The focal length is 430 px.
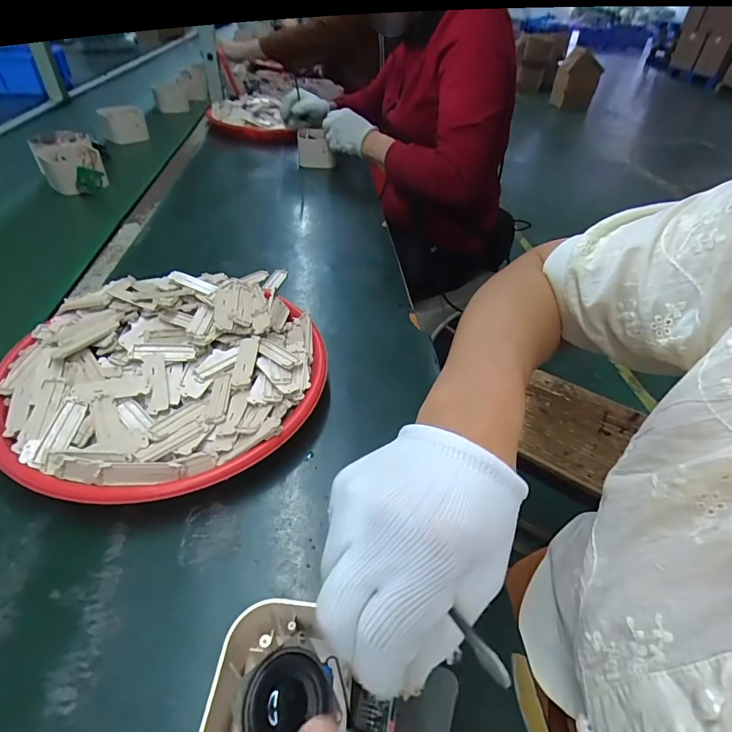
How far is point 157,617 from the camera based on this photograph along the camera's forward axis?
0.28 metres

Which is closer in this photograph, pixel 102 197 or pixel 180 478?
pixel 180 478

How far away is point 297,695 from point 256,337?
29.4 cm

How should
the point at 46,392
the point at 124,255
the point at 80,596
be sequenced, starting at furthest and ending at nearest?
the point at 124,255 → the point at 46,392 → the point at 80,596

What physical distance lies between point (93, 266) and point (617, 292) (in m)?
0.62

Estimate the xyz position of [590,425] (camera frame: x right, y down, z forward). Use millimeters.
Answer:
(384, 102, 727)

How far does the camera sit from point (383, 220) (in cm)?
76.0

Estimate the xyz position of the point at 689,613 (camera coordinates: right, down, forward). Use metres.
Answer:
(0.148, 0.113, 0.195)

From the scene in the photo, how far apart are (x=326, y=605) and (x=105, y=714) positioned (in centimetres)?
17.1

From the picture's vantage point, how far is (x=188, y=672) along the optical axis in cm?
25.9

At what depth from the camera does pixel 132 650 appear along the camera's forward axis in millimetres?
264

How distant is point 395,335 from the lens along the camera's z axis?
0.52 metres

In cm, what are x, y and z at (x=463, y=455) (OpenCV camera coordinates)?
(4.5, 4.1, 19.6)

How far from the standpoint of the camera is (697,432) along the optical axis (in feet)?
0.72

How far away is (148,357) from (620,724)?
41.5cm

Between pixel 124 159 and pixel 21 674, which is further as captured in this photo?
pixel 124 159

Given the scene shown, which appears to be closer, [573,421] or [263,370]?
[263,370]

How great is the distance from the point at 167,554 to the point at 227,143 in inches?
41.39

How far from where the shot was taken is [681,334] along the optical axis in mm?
247

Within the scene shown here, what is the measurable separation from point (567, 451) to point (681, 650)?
53.1 cm

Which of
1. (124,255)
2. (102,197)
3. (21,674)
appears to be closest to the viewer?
(21,674)

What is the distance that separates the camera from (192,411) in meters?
0.38

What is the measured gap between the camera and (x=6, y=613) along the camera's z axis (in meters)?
0.28
